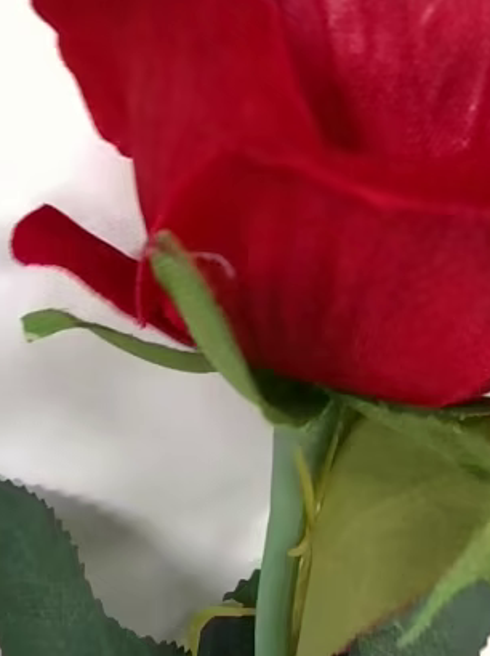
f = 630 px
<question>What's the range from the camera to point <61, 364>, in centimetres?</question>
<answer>Approximately 11.8 centimetres</answer>
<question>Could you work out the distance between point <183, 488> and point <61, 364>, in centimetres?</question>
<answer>Approximately 3.2 centimetres</answer>
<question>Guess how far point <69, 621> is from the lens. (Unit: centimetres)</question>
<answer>Approximately 11.0 centimetres</answer>
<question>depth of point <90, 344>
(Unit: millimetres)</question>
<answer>Approximately 117 millimetres</answer>
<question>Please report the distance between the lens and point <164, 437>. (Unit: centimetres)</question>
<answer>Approximately 11.8 centimetres</answer>
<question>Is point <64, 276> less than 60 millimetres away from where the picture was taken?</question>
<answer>Nope</answer>
